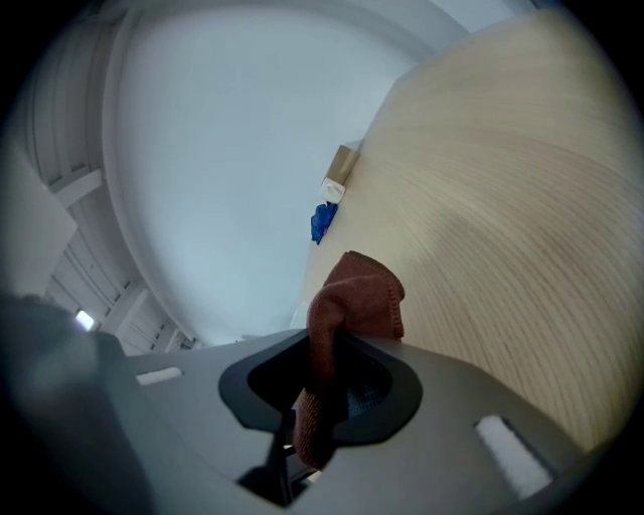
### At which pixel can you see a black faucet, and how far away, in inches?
not in view

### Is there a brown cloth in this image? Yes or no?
yes

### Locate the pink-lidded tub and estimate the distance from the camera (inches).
not in frame

